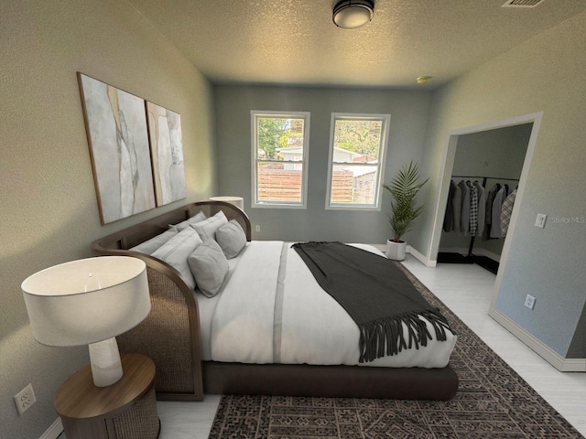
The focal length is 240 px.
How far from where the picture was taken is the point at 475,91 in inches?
112

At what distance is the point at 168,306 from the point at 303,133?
331cm

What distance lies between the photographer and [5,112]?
1.04 m

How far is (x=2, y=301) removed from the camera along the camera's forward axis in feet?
3.48

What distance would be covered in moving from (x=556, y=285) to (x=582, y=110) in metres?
1.31

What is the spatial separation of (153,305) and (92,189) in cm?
82

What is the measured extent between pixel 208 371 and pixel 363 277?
132cm

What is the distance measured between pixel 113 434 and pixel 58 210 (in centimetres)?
111

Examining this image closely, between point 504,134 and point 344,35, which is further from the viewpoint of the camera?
point 504,134

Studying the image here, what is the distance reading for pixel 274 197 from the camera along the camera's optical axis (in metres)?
4.26

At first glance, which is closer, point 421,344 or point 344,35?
point 421,344

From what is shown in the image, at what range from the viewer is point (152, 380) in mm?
1190

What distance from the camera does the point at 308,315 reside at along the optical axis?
4.98ft

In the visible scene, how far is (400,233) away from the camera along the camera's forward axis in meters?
3.86

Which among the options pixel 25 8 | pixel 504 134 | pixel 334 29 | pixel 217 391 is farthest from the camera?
pixel 504 134

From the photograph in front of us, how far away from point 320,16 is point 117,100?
5.32 ft

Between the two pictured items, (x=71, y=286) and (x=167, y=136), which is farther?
(x=167, y=136)

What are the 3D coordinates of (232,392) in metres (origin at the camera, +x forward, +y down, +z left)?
(1.56, 1.11, 0.39)

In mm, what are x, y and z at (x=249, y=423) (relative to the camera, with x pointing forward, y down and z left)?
(1402, 1180, 251)

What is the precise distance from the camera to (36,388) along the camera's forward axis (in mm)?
1203

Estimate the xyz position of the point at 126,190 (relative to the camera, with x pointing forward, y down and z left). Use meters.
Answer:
(1.78, -0.21, 1.22)

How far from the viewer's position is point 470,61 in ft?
8.77

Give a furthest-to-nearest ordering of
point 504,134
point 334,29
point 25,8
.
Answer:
point 504,134 > point 334,29 > point 25,8
